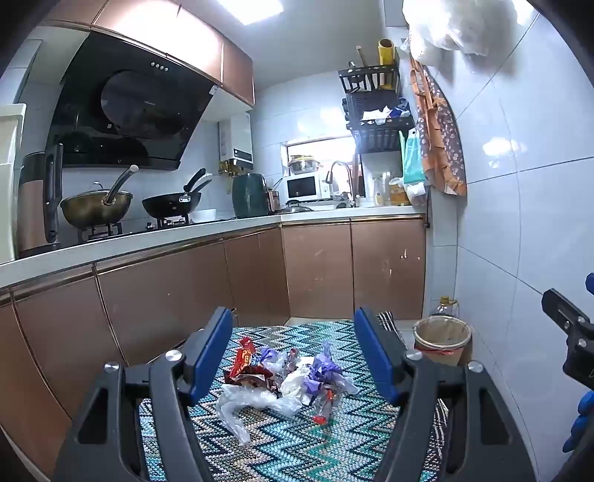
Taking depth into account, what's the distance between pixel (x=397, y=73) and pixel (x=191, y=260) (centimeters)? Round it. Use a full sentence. The distance from pixel (x=397, y=73) to pixel (x=191, y=260) is 155 centimeters.
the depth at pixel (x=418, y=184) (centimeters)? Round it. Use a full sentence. Pixel (x=418, y=184) lies at roughly 92 centimeters from the camera.
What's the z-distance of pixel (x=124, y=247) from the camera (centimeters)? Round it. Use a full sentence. In this image, the depth of pixel (x=124, y=247) is roughly 48 centimeters.
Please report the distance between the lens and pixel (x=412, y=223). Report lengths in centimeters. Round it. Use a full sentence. Pixel (x=412, y=223) has a depth from the camera of 117 centimeters.
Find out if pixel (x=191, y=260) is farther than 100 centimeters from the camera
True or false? false
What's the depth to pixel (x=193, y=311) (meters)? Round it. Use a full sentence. Pixel (x=193, y=311) is at a depth of 0.73 meters.
